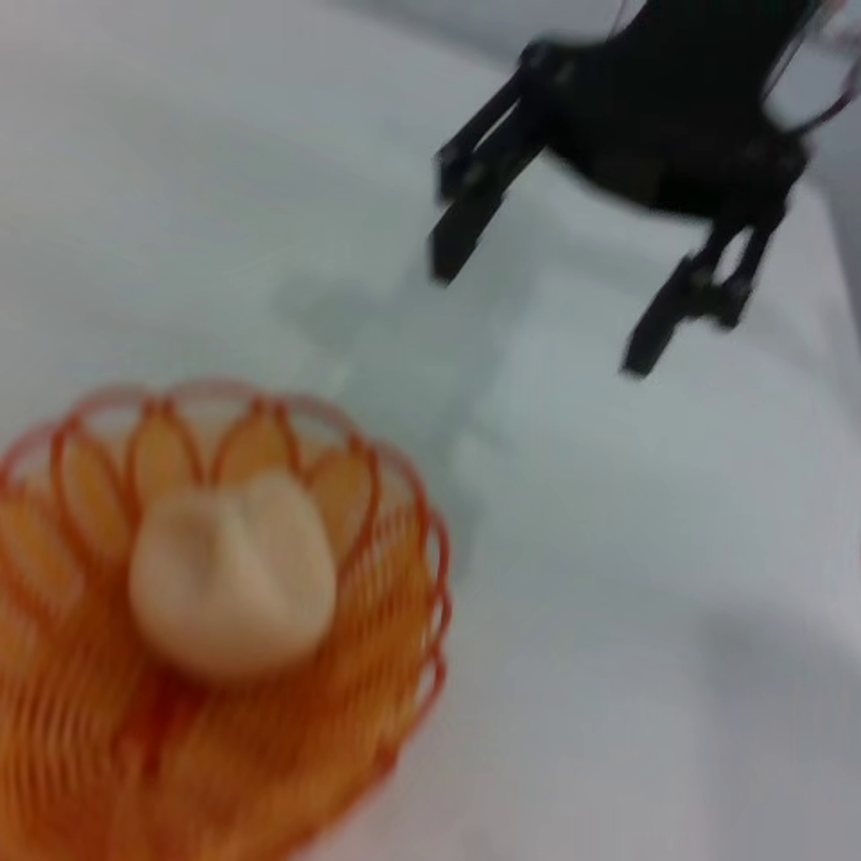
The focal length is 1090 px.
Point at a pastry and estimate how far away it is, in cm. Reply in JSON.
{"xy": [234, 578], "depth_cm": 28.0}
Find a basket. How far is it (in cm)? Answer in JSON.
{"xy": [40, 718], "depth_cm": 27.7}
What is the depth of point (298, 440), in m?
0.36
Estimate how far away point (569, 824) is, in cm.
31.6
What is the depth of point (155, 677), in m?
0.30
